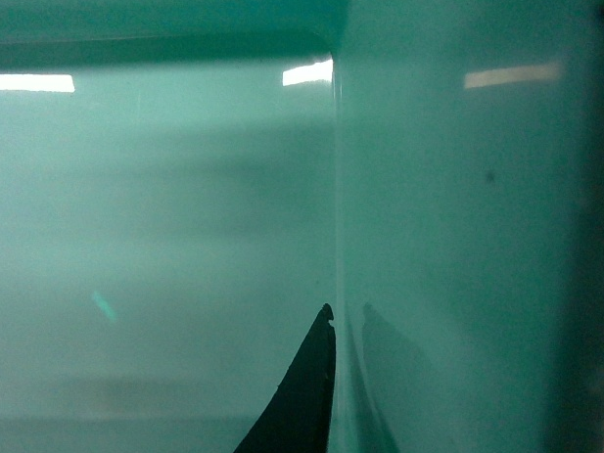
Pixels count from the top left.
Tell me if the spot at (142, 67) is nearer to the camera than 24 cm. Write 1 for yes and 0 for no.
1
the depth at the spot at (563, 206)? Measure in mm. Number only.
44
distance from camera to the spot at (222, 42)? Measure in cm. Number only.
11.7
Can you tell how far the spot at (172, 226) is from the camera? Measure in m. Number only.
0.125
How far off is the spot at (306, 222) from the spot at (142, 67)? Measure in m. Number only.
0.068
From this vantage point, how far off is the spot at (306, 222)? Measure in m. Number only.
0.123
